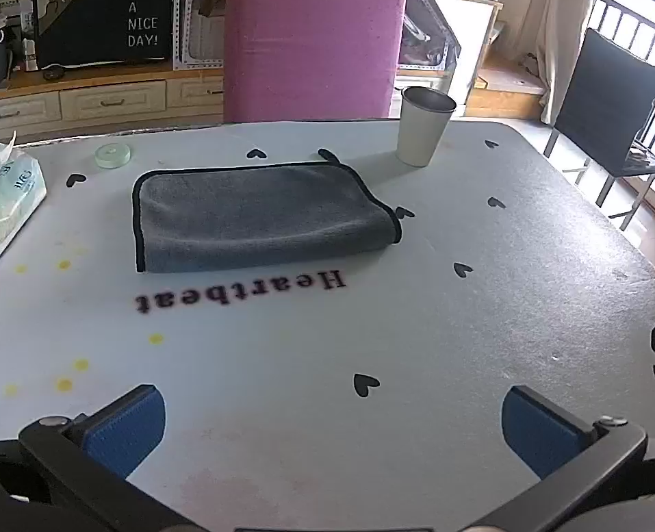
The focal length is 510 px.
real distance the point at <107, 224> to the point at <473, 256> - 44.9 centimeters
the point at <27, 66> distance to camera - 191.0 centimeters
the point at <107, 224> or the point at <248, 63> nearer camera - the point at <107, 224>
